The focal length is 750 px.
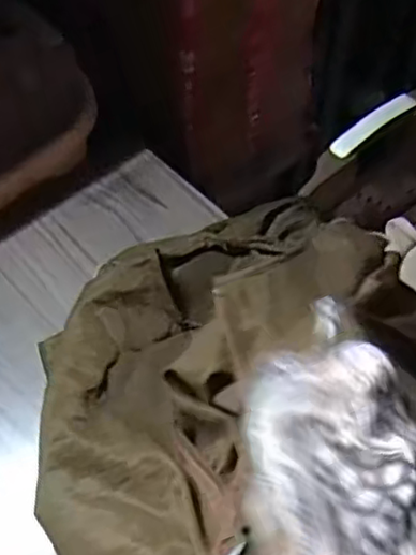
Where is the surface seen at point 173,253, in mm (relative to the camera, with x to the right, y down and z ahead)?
(-33, -22, 715)

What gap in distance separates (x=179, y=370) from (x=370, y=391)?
207 mm

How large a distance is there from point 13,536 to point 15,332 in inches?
7.57

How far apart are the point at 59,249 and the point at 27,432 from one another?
195mm

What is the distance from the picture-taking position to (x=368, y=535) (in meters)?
0.354

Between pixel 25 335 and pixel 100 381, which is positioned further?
pixel 25 335

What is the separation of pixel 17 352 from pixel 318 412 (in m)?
0.355

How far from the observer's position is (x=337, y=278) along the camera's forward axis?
2.045 feet

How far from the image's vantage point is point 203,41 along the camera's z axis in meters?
0.813

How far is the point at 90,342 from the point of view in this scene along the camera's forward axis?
2.042 feet

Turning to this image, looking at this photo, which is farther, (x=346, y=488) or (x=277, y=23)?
(x=277, y=23)

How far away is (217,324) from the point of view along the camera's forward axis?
0.609m

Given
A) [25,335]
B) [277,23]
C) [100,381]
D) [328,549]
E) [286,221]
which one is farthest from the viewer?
[277,23]

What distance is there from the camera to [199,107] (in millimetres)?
866

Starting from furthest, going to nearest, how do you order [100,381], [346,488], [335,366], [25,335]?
1. [25,335]
2. [100,381]
3. [335,366]
4. [346,488]

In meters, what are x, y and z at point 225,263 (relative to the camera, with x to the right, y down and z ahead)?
(0.017, -0.013, 0.721)

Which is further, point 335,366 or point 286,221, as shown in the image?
point 286,221

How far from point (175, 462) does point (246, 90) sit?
0.505m

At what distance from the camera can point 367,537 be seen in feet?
1.157

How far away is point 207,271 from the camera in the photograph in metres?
0.717

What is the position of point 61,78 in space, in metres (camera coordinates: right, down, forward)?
(-0.164, -0.221, 0.870)

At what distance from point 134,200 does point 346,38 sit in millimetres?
505

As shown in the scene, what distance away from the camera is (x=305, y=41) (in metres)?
0.963
